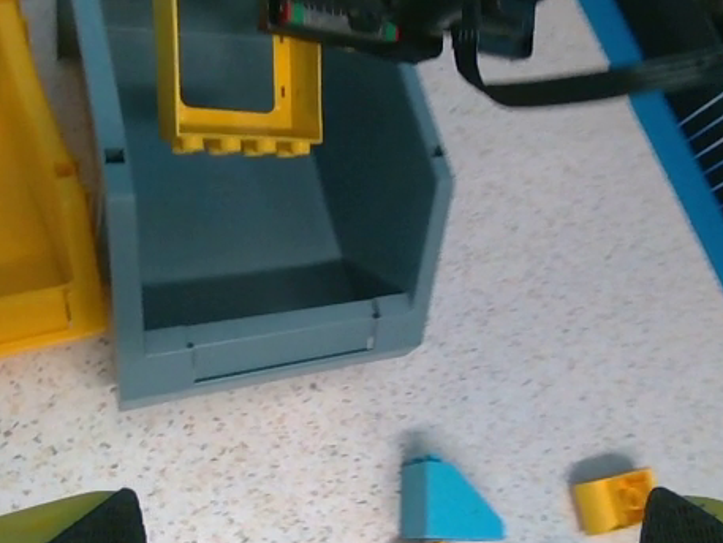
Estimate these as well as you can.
Query: which one closer to camera, point [720, 399] or point [266, 491]?
Result: point [266, 491]
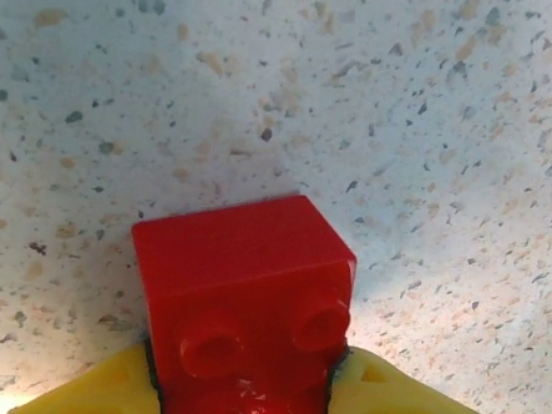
Query: which one closer to camera, point [263, 26] or point [547, 408]?
Result: point [263, 26]
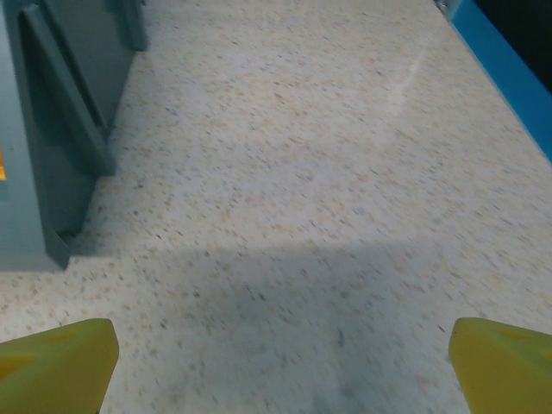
Query: which one closer to camera, point [482, 86] or point [293, 116]?
Result: point [293, 116]
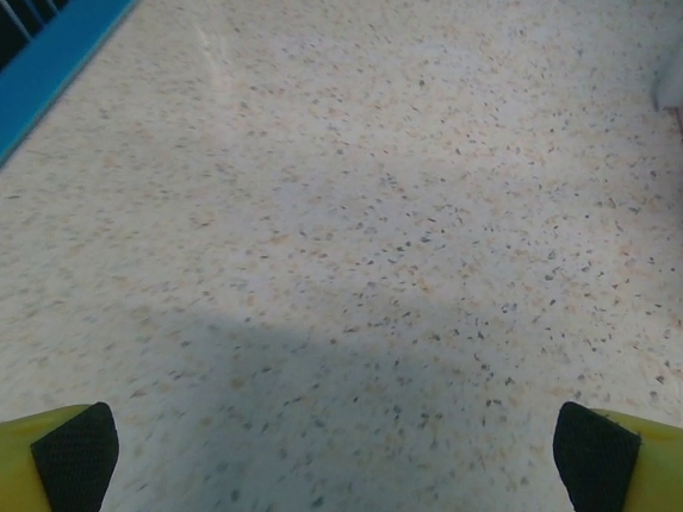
Query: which one closer to camera, point [510, 83] or point [603, 200]?
Result: point [603, 200]
